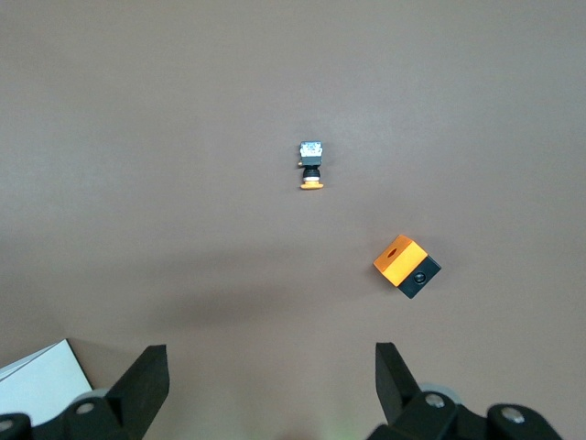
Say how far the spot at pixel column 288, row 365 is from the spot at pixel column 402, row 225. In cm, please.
approx. 32.9 cm
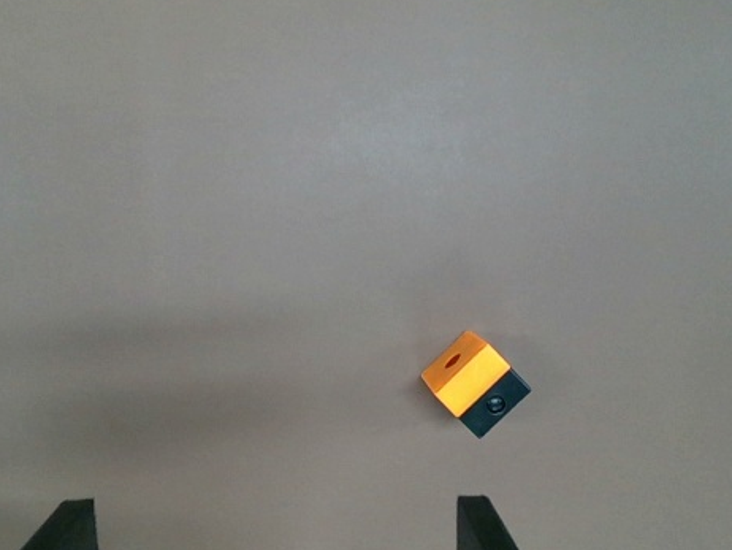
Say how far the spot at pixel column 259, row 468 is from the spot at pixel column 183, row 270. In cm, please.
approx. 22.9 cm
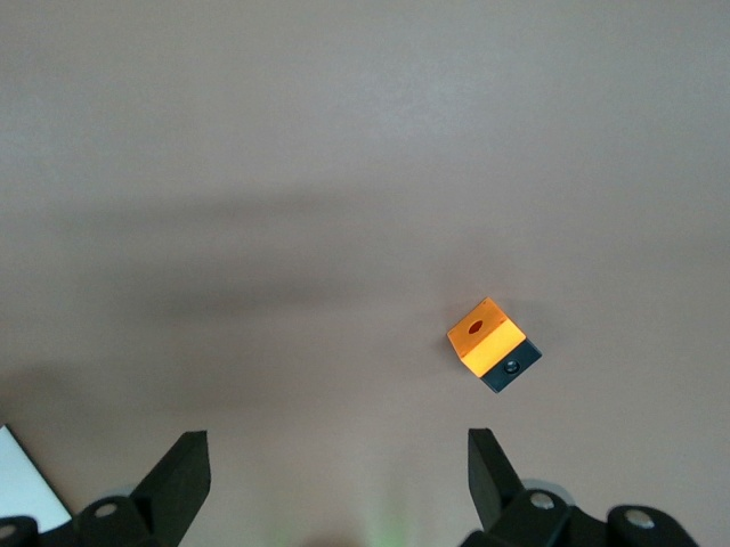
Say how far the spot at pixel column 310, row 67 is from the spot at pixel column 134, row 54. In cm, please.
approx. 18.3 cm
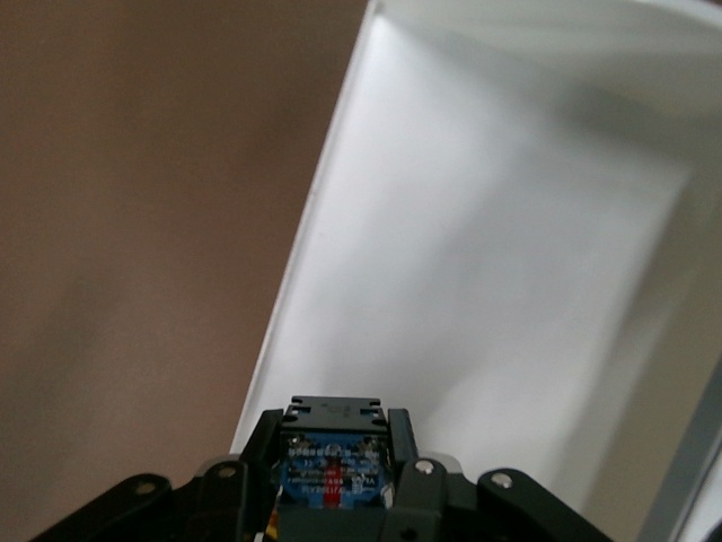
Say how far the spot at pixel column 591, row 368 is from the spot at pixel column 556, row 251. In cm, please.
approx. 5.7 cm
